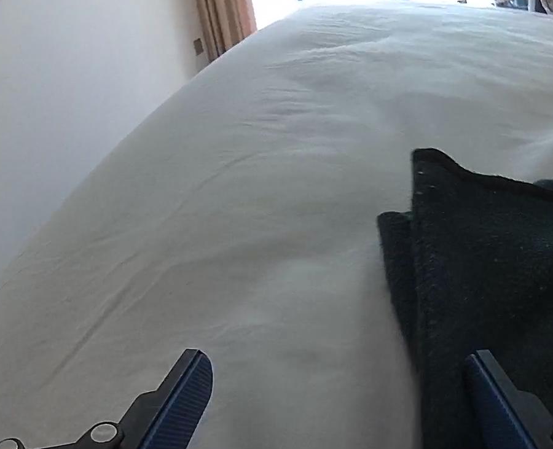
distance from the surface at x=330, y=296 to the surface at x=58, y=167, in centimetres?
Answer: 113.5
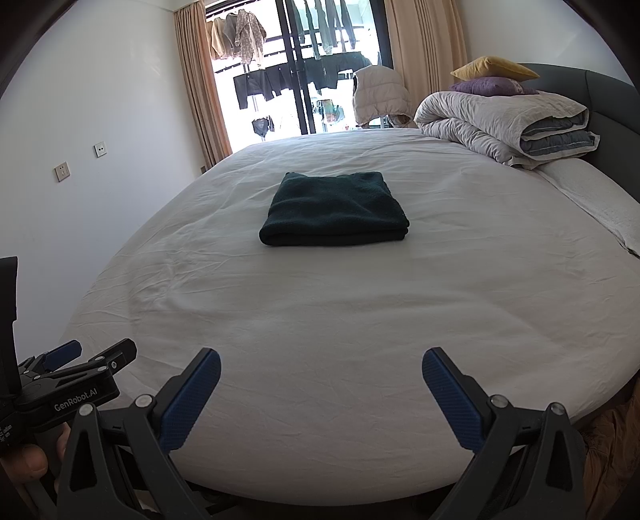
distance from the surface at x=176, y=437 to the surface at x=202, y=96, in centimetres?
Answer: 252.3
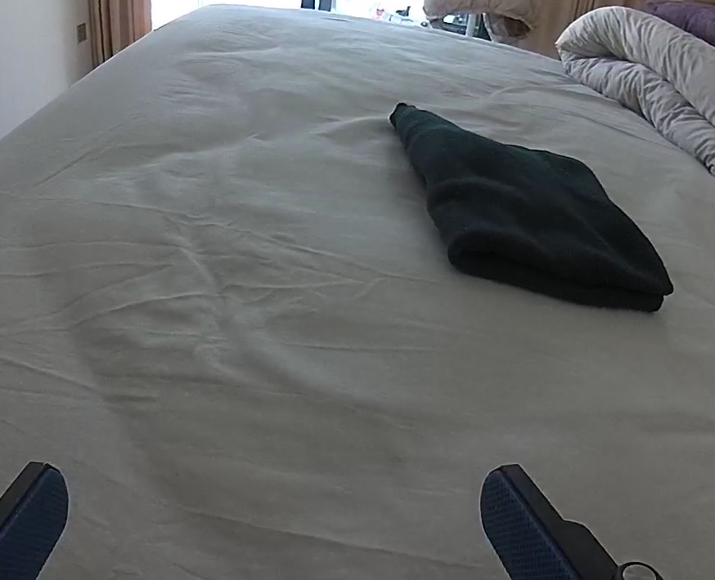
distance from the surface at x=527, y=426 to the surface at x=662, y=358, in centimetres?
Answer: 19.5
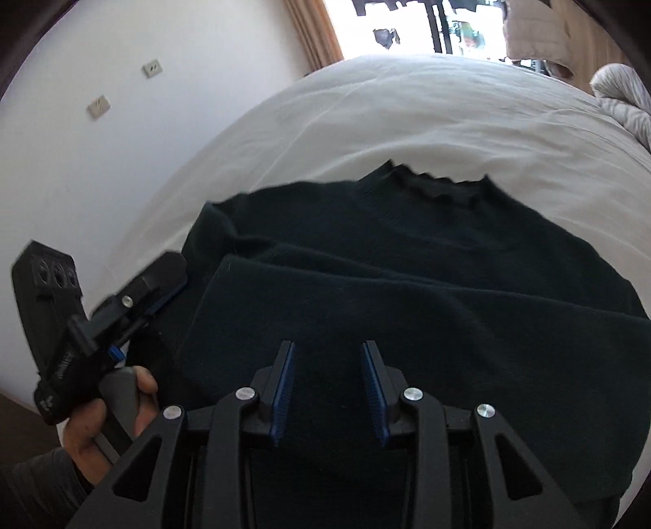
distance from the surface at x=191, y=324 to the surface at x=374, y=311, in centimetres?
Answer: 11.9
